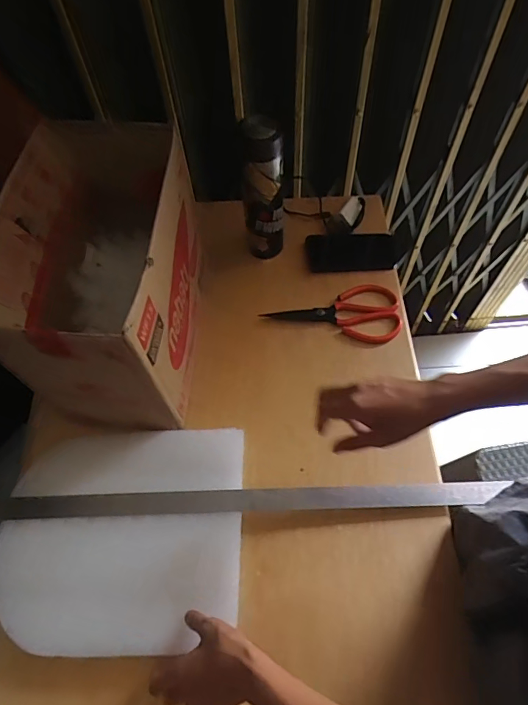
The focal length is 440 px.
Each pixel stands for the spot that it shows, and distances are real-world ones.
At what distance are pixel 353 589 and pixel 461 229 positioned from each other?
3.297ft

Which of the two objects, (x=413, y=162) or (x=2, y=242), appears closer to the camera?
(x=2, y=242)

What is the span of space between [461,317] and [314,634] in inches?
51.55

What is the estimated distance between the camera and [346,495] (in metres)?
0.57

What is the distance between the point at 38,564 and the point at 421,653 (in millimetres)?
458

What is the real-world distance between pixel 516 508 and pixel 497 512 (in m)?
0.02

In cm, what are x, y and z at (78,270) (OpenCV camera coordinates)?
(-26.6, -11.7, 66.8)

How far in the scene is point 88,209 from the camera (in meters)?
0.66

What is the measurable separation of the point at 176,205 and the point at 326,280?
31.0 cm

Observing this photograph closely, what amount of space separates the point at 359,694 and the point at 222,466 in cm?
30.7

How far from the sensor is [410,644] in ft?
1.59

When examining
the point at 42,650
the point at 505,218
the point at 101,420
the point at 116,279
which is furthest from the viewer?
the point at 505,218

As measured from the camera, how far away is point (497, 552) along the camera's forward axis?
0.44 m

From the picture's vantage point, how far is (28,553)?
52.5 cm

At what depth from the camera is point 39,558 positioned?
521mm

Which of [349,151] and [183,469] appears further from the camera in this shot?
[349,151]

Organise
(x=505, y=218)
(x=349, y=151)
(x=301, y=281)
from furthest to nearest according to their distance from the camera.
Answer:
(x=505, y=218) > (x=349, y=151) > (x=301, y=281)

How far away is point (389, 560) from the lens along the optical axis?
53.6cm

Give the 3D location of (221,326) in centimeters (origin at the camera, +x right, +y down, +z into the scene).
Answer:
(-6.7, -4.0, 71.9)

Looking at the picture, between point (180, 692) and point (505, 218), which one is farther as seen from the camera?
point (505, 218)

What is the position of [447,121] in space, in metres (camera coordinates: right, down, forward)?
(0.386, -0.479, 0.950)

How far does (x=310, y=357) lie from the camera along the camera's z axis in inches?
28.73

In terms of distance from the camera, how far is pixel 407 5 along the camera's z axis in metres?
0.77
